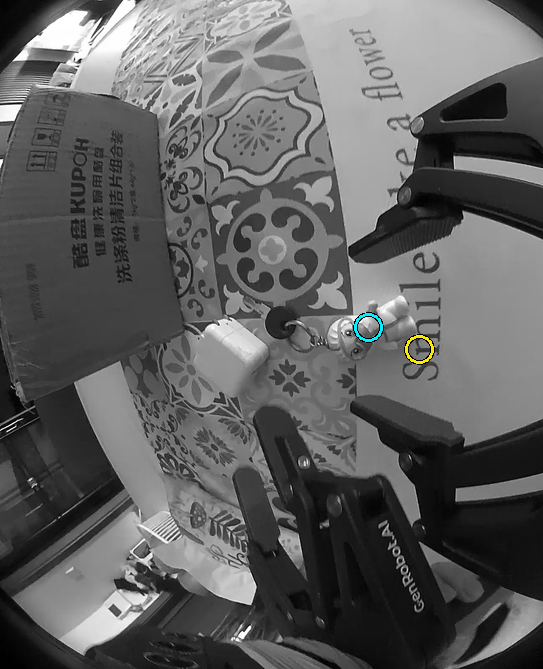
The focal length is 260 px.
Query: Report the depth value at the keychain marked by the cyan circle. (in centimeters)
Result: around 13.5 centimetres
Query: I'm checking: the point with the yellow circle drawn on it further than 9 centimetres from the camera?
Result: yes
